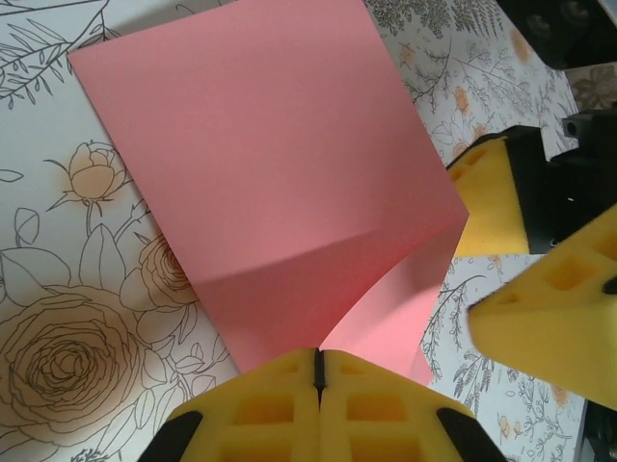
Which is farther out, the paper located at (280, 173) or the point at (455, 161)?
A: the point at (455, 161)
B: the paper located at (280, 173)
A: the point at (455, 161)
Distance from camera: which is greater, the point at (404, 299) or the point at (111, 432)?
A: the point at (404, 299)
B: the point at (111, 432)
A: the point at (404, 299)
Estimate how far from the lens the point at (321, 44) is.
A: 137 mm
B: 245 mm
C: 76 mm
A: 137 mm
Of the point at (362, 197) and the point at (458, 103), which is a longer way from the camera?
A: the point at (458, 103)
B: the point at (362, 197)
A: the point at (458, 103)
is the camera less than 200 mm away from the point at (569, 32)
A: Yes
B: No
A: Yes
